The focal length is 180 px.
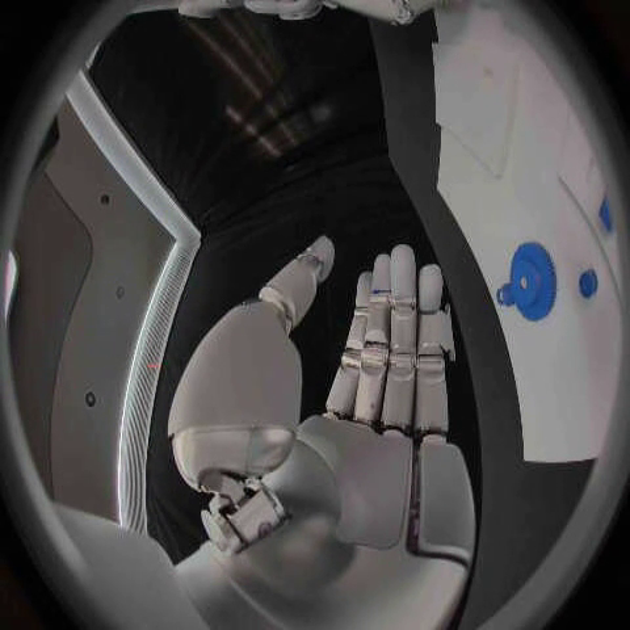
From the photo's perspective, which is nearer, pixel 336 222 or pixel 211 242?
pixel 336 222

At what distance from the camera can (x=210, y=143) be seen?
861 millimetres

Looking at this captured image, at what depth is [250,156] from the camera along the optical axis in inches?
40.33

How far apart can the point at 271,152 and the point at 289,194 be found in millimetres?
282

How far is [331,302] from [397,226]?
44.1 centimetres

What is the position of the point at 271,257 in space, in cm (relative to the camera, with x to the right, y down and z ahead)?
(-28.4, -27.9, 103.2)

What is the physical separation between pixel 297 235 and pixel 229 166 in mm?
739

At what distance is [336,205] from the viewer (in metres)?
0.96

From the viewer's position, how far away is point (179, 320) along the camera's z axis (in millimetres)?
1269

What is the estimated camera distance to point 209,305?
1147 millimetres

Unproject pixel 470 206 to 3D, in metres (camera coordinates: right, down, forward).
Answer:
(0.186, -0.108, 0.158)

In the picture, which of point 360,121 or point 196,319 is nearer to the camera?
point 360,121

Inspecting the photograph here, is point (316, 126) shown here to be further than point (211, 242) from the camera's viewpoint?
No

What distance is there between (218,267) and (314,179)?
0.88 meters

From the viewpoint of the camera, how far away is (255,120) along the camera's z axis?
0.81 m

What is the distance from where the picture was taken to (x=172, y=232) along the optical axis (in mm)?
1233

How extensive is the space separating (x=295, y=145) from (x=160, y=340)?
164.1cm

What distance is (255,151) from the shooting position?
99.7 centimetres

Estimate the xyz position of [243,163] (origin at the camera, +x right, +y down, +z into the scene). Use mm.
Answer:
(-546, -889, 1061)

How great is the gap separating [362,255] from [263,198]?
96.4 cm

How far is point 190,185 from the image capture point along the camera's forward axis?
3.581ft
